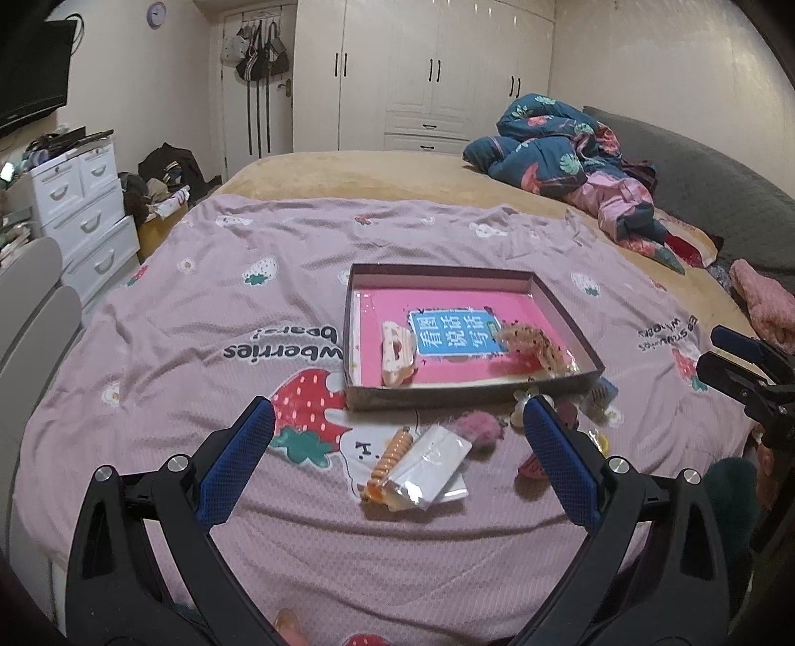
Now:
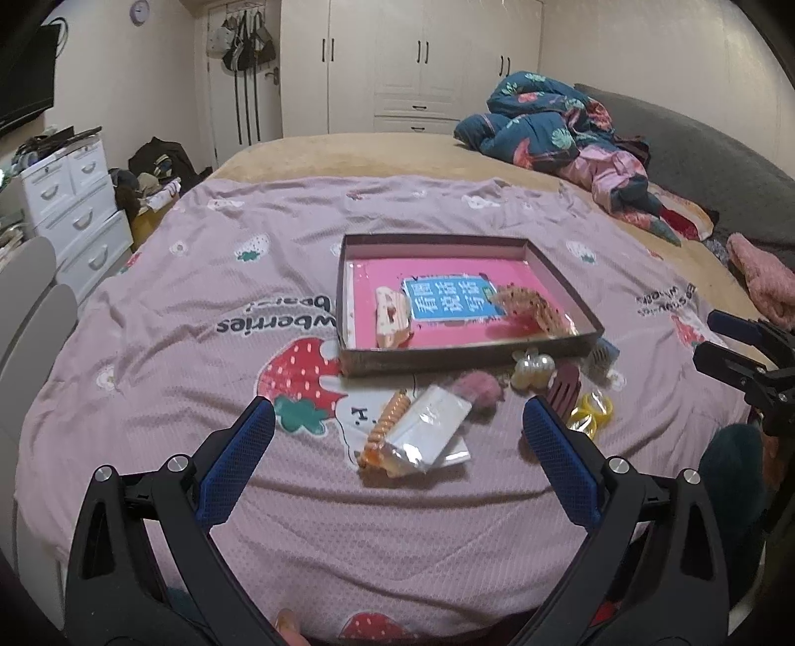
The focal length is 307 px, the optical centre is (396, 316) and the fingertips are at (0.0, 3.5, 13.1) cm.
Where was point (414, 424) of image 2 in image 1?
[416, 462]
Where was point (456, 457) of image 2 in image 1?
[455, 494]
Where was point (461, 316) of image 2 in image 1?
[465, 351]
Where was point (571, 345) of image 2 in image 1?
[571, 382]
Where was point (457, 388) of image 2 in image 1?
[459, 428]
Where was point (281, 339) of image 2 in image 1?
[288, 368]
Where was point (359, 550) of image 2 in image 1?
[359, 577]
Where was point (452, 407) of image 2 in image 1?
[453, 446]
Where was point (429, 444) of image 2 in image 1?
[430, 482]
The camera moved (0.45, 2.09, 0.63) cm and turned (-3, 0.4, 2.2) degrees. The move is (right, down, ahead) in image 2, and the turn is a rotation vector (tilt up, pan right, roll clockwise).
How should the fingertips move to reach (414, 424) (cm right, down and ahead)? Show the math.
Same point in image 1: (416, 462)
Lens distortion: too large to triangulate
Depth by eye ≈ 21.3 cm
Right of the camera ≈ 1.3 cm
Down from the camera ≈ 7.8 cm
Offset = (right, down, depth) - fingertips = (1.3, 7.8, 21.3) - (0.0, 3.5, 13.1) = (1.3, 4.3, 8.2) cm
If I closed now, would that point be between the fingertips? no
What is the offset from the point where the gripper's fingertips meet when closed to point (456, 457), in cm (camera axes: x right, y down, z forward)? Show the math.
Same point in image 1: (455, 494)
Lens distortion: too large to triangulate
Depth by eye ≈ 21.1 cm
Right of the camera ≈ 4.5 cm
Down from the camera ≈ 10.6 cm
Offset = (right, down, depth) - fingertips = (4.5, 10.6, 21.1) - (0.0, 3.5, 13.1) = (4.5, 7.1, 8.0) cm
If I closed now, would that point be between the fingertips? no
